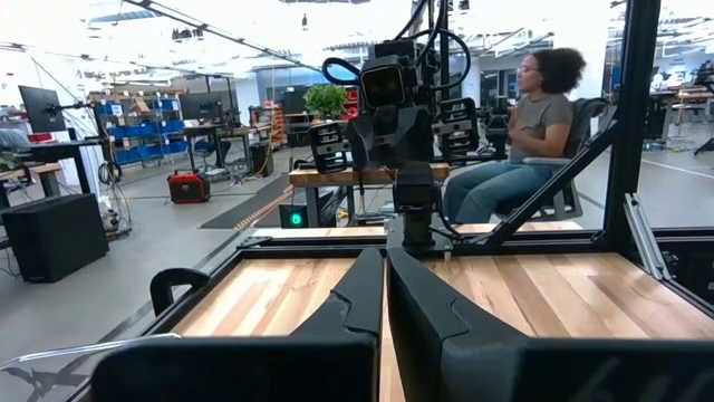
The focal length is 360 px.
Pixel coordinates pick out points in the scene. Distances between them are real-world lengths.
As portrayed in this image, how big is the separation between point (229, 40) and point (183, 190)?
2278mm

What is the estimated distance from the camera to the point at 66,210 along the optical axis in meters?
2.800

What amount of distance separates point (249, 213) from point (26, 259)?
1822mm

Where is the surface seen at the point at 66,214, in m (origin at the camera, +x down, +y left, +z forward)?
(0.089, 2.295, 2.796)

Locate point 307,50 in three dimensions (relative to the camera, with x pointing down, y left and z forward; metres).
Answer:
(-2.185, 0.744, 5.152)

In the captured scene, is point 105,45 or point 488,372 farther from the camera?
point 105,45

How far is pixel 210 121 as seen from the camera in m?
5.273

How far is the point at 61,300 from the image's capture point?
7.736 ft

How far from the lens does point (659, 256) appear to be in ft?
1.871

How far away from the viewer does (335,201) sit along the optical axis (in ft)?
7.876

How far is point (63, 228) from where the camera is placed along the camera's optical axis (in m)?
2.748

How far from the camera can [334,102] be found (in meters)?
2.036

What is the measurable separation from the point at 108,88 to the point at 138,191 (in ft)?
4.823

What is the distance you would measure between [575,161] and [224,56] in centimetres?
553.1

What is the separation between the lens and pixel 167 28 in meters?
4.980

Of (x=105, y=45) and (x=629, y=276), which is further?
(x=105, y=45)

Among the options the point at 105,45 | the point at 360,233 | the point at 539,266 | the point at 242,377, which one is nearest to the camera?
the point at 242,377
